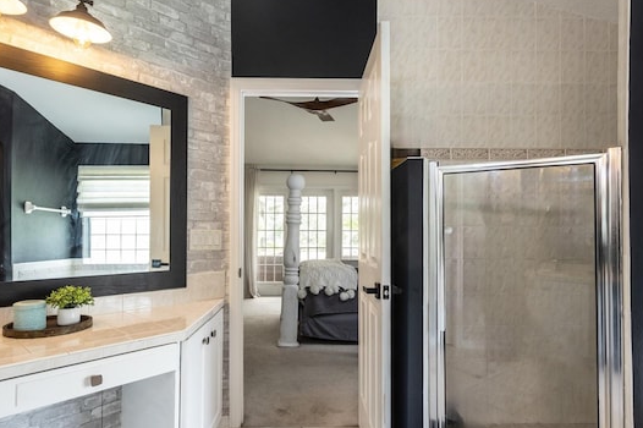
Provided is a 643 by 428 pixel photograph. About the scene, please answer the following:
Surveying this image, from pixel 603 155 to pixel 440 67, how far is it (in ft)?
3.67

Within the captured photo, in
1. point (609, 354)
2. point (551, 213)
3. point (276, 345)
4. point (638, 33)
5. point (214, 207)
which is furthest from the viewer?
point (276, 345)

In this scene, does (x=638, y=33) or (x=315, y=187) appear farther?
(x=315, y=187)

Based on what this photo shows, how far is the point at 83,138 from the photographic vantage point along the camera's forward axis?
187 centimetres

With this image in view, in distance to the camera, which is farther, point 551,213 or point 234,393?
point 234,393

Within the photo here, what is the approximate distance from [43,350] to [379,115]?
1.57 m

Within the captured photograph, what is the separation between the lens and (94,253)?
186 centimetres

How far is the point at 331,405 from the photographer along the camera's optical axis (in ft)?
8.73

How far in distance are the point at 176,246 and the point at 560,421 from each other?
86.4 inches

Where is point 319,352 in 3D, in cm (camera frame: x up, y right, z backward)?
(-140, -2, -378)

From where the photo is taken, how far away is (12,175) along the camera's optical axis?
162cm

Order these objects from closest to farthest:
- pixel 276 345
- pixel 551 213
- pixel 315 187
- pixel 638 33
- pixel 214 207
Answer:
pixel 638 33 < pixel 551 213 < pixel 214 207 < pixel 276 345 < pixel 315 187

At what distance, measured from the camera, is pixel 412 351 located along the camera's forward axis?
5.98ft

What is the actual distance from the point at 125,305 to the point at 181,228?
49cm

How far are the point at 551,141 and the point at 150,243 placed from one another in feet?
8.02

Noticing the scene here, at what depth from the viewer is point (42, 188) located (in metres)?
1.72

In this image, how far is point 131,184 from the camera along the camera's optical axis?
2.00m

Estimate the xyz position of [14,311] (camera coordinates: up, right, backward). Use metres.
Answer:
(-0.37, -1.18, -1.40)

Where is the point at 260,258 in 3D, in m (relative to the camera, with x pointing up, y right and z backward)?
(-0.87, -1.19, -7.32)

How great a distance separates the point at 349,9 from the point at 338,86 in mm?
483

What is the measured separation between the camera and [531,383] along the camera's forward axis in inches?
80.4

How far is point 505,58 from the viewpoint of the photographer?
2.40 metres

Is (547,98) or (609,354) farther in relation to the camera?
(547,98)
